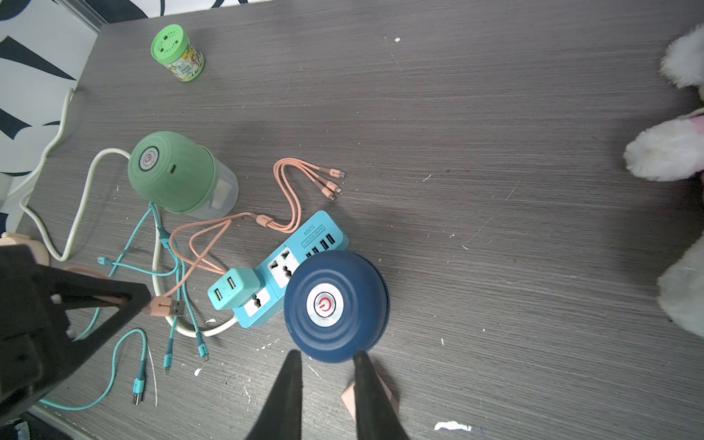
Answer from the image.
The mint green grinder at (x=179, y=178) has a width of 8 cm.
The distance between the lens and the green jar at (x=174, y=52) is 41 cm.
